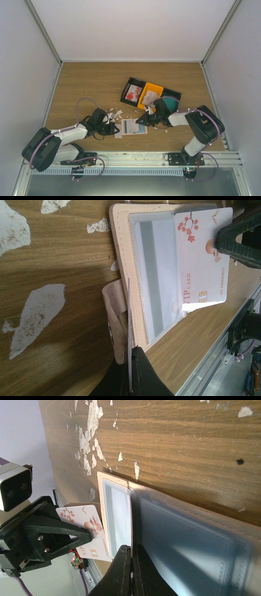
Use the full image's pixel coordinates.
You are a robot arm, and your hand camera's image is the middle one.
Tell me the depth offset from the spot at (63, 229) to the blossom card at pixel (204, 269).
around 70 mm
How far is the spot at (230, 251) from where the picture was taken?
around 136 mm
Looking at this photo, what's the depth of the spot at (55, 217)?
around 70 mm
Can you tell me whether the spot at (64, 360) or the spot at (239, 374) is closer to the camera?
the spot at (64, 360)
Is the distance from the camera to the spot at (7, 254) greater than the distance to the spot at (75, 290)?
no
